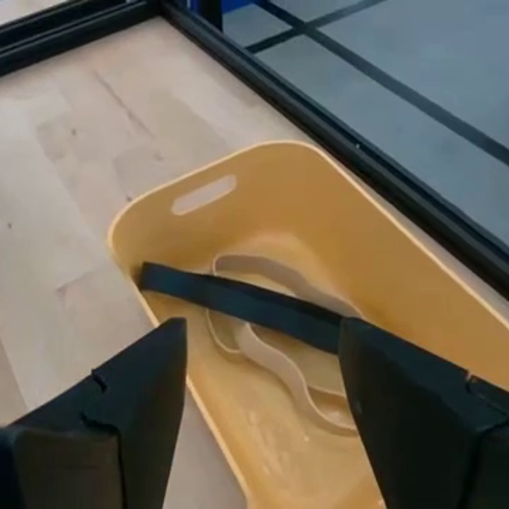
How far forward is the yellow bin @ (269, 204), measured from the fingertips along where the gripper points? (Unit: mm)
About 218 mm.
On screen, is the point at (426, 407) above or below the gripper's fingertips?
Below.
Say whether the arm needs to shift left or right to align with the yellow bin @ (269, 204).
Right.
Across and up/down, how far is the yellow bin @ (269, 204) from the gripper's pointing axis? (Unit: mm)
Right 25 mm / down 22 mm.
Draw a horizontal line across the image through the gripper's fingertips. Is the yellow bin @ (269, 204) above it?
Yes.
